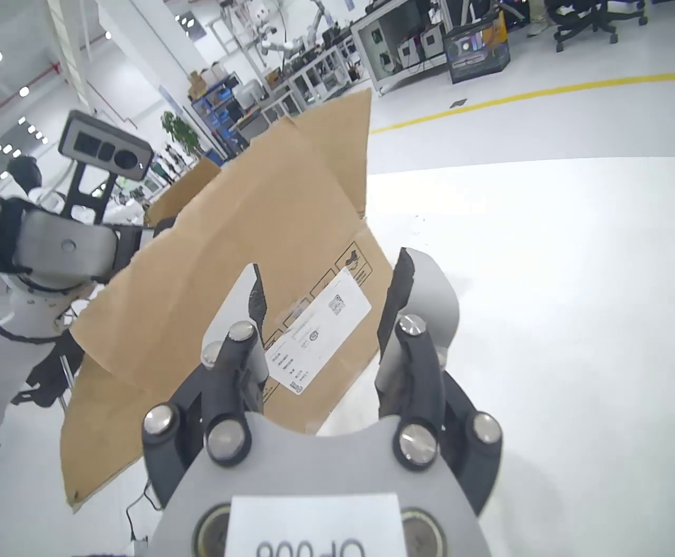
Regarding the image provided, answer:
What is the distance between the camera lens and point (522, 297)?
0.282m

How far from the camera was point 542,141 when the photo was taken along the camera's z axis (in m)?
1.304

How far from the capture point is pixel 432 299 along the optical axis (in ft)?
0.296

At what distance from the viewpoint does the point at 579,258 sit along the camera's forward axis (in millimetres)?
271

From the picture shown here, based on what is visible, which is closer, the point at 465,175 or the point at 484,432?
the point at 484,432

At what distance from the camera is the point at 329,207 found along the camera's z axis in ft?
0.774

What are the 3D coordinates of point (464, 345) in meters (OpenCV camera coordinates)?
(0.155, 0.083, 0.284)

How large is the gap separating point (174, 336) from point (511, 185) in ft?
1.611

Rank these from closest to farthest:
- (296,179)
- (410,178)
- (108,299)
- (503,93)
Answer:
(108,299) < (296,179) < (410,178) < (503,93)

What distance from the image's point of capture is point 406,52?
286.1 cm

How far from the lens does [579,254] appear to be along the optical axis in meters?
0.274

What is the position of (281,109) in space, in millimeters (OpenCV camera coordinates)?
(-889, -3121, 4769)

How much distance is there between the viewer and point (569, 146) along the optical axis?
1.181m

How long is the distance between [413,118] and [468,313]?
2671 millimetres

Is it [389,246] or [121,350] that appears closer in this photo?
[121,350]

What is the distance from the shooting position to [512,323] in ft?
0.889

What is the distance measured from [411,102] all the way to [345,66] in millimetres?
2688

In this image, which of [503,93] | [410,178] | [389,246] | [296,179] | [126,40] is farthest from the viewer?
[126,40]

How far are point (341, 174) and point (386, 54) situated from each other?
3878mm

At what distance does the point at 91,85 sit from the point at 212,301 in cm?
826.1

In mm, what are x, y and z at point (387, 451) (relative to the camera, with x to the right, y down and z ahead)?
(14, 41, 58)

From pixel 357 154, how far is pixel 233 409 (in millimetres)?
264

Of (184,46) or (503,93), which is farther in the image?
(184,46)
